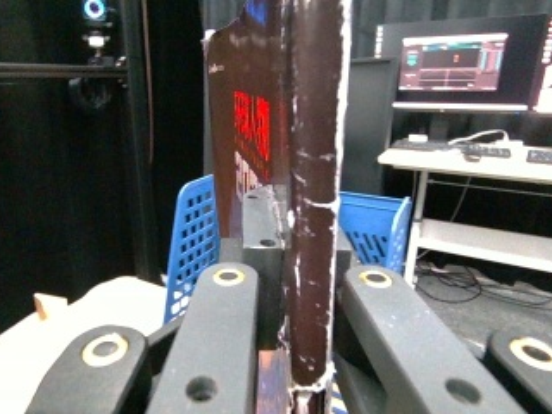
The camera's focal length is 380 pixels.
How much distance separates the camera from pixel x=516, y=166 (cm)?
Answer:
Somewhere near 133.8cm.
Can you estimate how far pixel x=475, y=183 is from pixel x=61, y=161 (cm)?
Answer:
Just about 177.7cm.
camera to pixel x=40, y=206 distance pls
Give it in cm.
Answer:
Around 136.2cm.
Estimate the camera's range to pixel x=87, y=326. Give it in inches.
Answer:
I'd estimate 24.7in.
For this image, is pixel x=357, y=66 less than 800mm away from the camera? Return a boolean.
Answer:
false
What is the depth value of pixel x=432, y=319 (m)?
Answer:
Somewhere near 0.064m.
